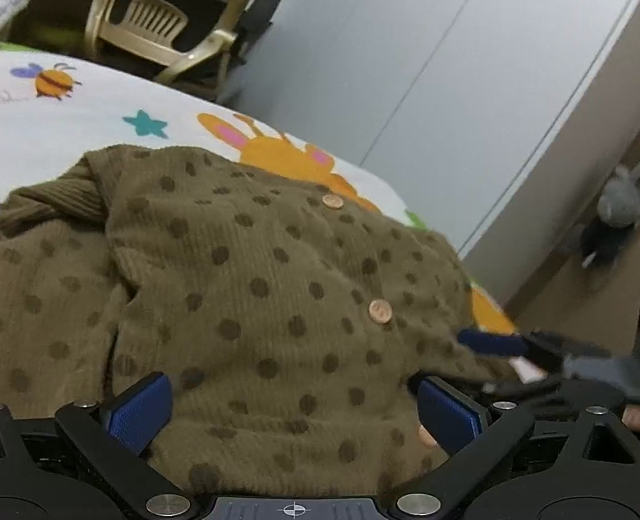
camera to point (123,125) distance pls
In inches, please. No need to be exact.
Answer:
13
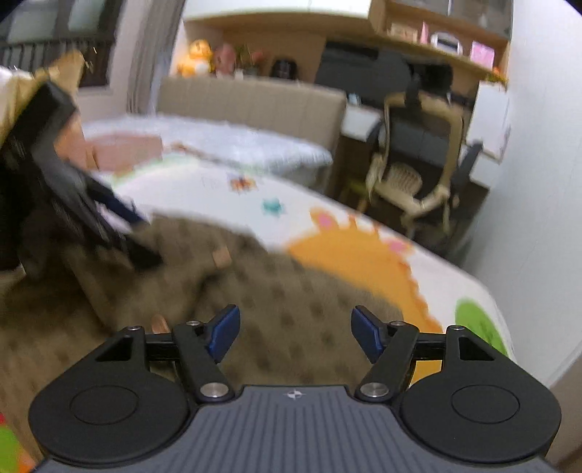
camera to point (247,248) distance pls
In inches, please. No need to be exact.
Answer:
9
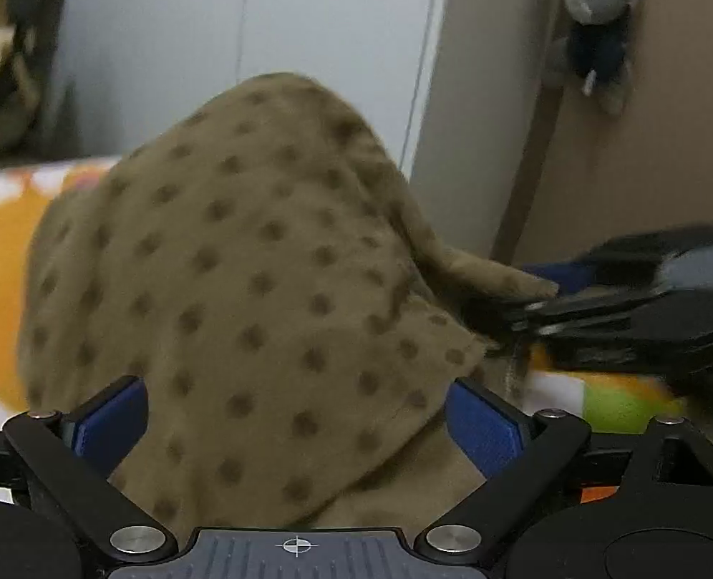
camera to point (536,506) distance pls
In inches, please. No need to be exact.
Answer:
3
